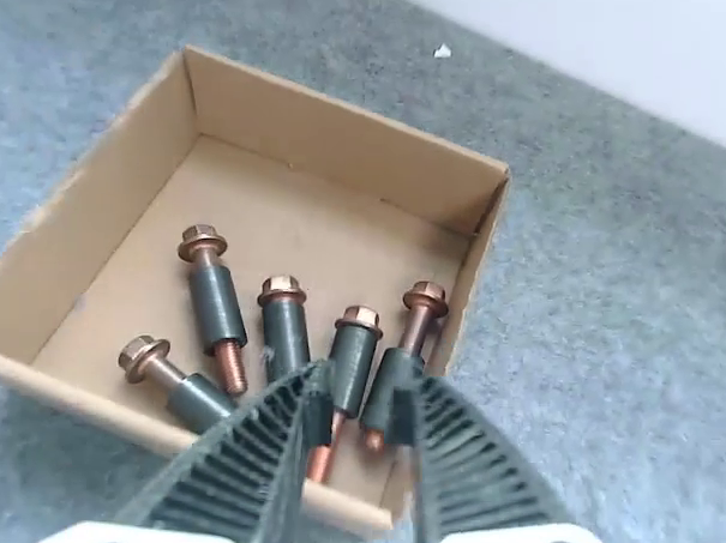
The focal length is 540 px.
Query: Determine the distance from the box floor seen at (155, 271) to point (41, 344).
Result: Estimated: 2.0 inches.
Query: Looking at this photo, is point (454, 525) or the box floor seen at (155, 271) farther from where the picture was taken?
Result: It would be the box floor seen at (155, 271).
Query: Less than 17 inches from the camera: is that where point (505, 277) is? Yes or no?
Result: Yes
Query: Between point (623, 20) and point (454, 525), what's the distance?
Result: 12.3 inches
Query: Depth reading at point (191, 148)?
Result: Its depth is about 10.8 inches.
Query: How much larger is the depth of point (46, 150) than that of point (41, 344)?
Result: Point (46, 150) is farther by 2.0 inches.
